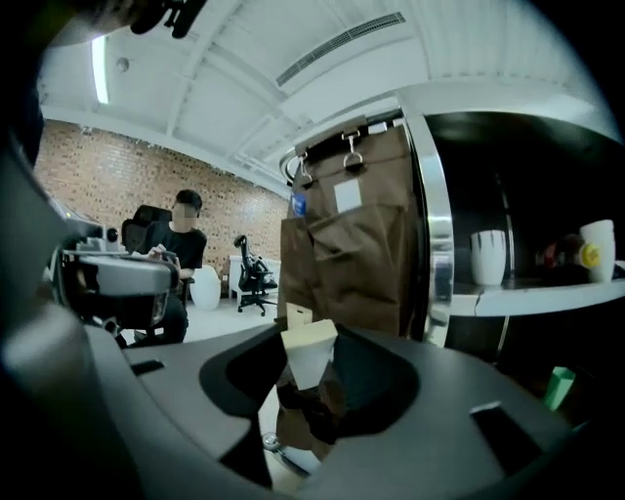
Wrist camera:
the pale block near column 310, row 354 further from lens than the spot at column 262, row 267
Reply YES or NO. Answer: NO
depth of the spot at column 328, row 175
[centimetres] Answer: 25cm
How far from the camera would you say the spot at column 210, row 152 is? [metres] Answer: 2.24m
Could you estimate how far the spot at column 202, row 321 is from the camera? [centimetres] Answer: 148cm
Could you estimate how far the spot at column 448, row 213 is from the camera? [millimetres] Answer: 120mm
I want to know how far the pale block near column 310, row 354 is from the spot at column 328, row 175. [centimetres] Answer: 27cm
